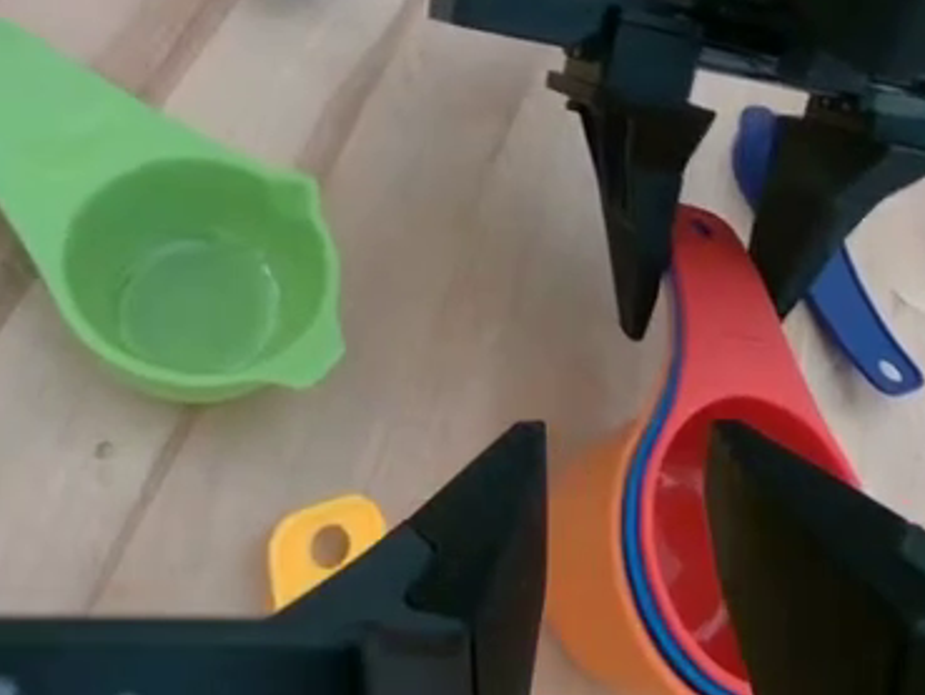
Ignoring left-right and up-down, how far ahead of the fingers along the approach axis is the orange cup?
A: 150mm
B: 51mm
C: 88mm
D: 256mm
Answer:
B: 51mm
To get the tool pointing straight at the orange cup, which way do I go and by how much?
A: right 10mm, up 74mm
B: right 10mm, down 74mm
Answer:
B: right 10mm, down 74mm
